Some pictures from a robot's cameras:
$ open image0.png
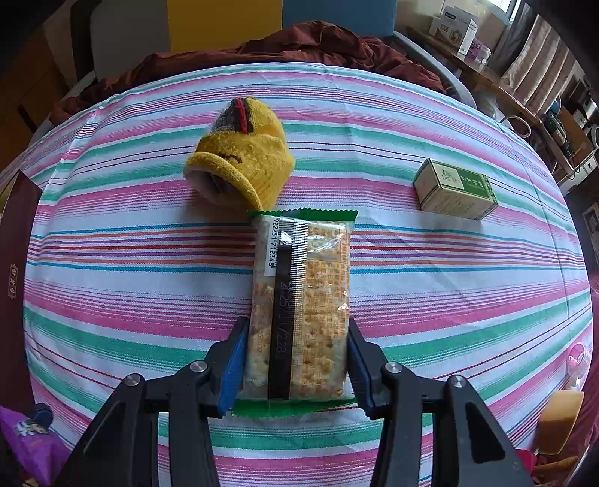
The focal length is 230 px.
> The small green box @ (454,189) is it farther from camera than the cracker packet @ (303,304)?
Yes.
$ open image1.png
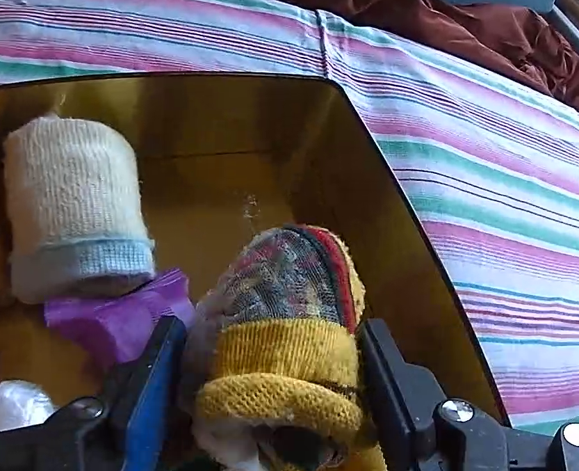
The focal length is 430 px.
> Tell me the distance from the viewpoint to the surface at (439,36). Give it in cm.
37.3 centimeters.
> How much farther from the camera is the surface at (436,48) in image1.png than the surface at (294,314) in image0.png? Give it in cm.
27.3 centimeters.
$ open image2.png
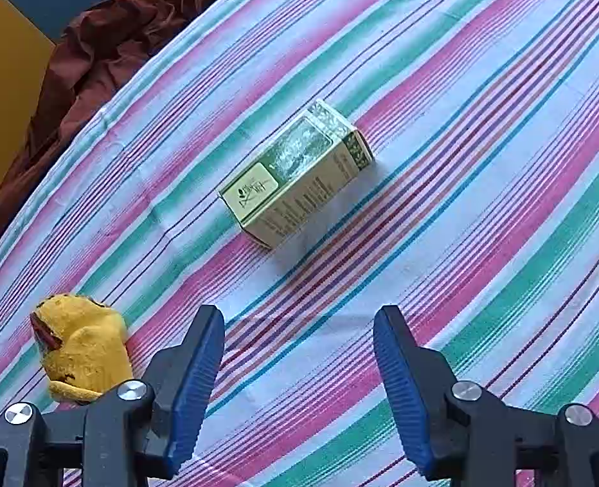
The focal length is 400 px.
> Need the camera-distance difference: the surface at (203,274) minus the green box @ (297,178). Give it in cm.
3.9 centimeters.
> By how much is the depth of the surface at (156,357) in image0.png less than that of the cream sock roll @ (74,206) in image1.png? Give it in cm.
2.8 centimeters.
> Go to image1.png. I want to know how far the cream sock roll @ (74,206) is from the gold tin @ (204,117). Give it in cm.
7.9 centimeters.
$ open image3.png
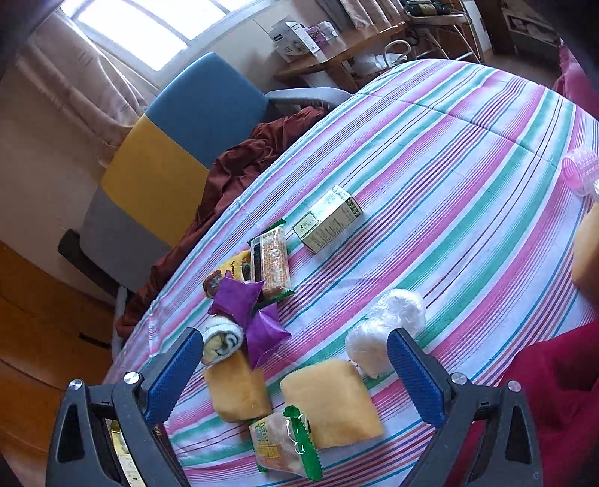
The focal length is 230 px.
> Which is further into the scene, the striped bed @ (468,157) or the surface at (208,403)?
The surface at (208,403).
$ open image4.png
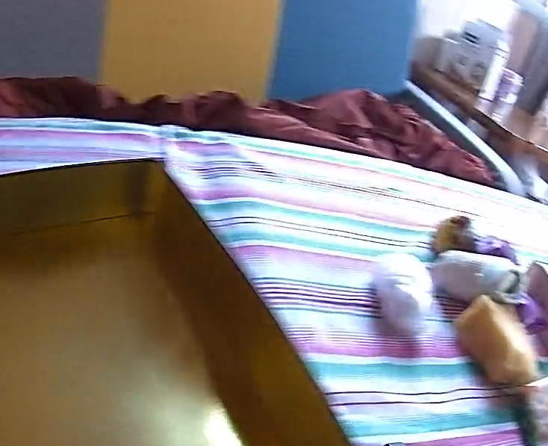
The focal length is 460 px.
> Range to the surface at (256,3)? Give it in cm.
95.5 centimeters.
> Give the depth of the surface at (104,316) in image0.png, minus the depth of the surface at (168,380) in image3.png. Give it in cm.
3.9 centimeters.
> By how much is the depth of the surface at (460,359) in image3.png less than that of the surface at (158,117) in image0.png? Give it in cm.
5.2 centimeters.
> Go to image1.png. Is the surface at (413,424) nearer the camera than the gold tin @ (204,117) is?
Yes.
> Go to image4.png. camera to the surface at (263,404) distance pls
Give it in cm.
24.3 centimeters.
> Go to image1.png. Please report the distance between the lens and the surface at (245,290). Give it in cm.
10.5 centimeters.
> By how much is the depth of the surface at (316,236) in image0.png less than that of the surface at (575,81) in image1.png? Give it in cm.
47.6 centimeters.
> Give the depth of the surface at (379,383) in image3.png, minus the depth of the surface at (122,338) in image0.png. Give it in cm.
4.7 centimeters.
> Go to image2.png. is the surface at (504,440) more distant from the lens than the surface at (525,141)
No.
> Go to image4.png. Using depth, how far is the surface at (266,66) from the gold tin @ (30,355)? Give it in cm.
91.5 centimeters.
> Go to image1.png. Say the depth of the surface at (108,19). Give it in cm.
26.2 centimeters.
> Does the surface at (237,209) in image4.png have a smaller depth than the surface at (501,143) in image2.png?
No.
